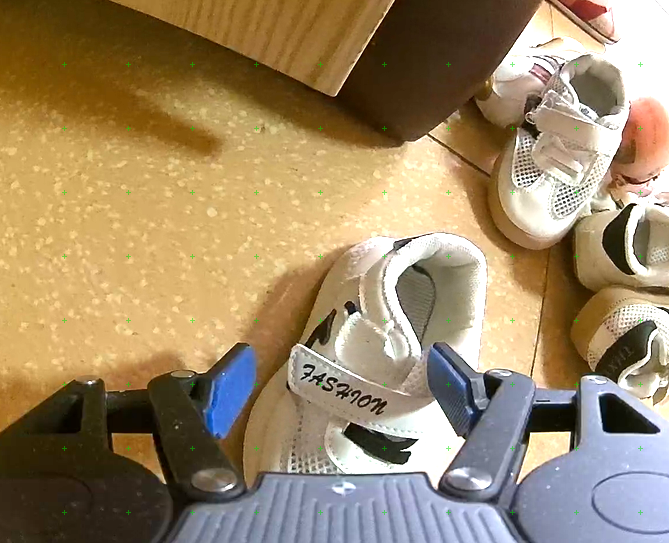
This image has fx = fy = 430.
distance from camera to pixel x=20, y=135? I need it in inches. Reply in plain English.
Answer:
Close to 7.4 inches.
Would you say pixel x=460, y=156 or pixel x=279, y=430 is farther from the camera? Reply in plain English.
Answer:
Pixel x=460, y=156, it's more distant.
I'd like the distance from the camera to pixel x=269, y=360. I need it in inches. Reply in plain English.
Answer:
About 8.1 inches from the camera.
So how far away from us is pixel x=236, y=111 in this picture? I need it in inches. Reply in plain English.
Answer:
Around 9.6 inches.
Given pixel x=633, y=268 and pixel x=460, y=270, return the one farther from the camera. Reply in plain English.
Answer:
Pixel x=633, y=268 is deeper.
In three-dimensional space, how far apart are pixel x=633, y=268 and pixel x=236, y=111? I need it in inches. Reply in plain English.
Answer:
My estimate is 10.6 inches.
